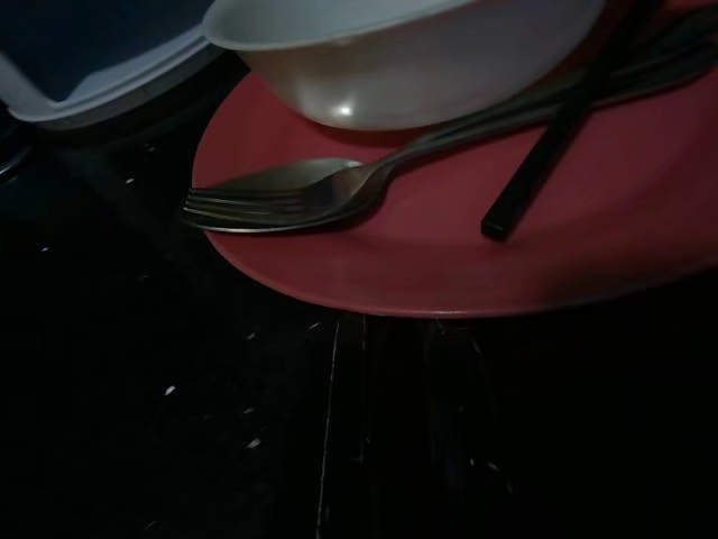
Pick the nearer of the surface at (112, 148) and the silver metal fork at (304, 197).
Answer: silver metal fork at (304, 197)
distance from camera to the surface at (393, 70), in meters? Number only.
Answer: 0.137
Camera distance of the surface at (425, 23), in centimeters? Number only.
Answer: 12.2
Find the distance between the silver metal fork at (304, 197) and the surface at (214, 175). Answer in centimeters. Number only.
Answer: 4.2
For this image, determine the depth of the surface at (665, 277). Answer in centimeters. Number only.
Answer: 8.5
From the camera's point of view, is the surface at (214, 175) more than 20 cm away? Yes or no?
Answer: no
